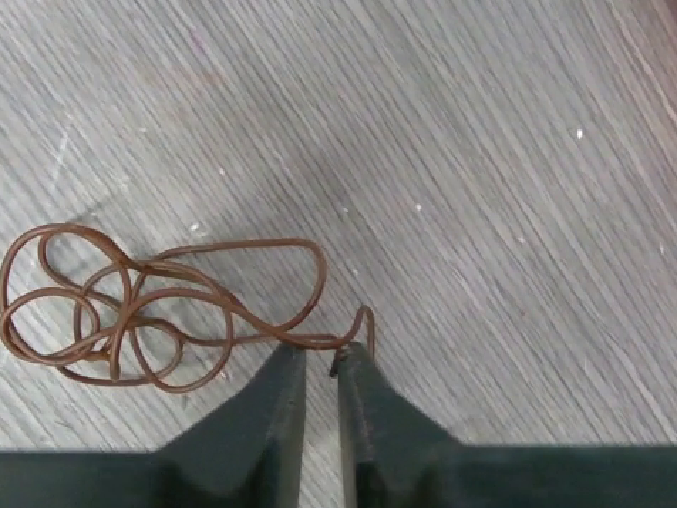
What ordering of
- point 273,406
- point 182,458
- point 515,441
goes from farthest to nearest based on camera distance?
point 515,441 > point 273,406 > point 182,458

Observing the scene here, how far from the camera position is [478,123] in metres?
0.179

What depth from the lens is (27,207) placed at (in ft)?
0.536

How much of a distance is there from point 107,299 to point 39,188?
0.113ft

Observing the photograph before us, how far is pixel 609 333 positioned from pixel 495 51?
9.2 centimetres

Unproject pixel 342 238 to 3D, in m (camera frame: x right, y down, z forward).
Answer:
(0.001, -0.004, 0.176)

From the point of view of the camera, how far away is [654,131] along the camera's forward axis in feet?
0.613

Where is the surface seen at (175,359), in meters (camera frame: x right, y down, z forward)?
(-0.046, 0.030, 0.171)

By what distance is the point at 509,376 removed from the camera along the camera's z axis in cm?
18.6

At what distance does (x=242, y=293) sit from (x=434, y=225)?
0.192 ft

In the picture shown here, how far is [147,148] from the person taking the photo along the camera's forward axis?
16.7cm

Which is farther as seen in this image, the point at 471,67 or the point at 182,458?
the point at 471,67

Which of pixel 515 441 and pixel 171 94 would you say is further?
pixel 515 441

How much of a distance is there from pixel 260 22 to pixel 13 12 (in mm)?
64

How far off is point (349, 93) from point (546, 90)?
0.058m

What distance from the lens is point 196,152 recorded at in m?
0.169

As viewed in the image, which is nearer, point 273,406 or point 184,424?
point 273,406

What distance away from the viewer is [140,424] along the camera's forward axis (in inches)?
6.77

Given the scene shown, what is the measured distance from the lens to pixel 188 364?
17.3 cm

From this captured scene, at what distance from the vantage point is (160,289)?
0.168m

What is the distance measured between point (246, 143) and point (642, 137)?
4.63 inches

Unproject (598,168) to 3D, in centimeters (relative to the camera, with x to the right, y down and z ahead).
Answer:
(7.7, -2.5, 18.5)

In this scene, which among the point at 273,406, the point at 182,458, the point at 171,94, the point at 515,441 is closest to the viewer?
the point at 182,458
